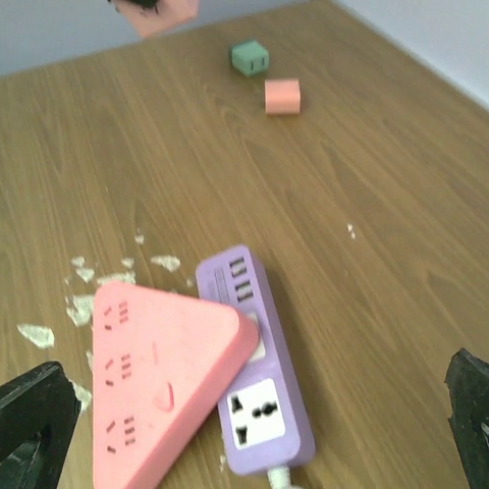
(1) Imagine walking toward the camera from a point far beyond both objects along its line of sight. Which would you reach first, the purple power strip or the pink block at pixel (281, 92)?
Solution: the pink block
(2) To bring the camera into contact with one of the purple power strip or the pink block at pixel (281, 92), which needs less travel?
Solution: the purple power strip
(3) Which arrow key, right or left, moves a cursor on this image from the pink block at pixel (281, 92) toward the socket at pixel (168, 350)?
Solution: left
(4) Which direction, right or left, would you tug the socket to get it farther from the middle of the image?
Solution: left
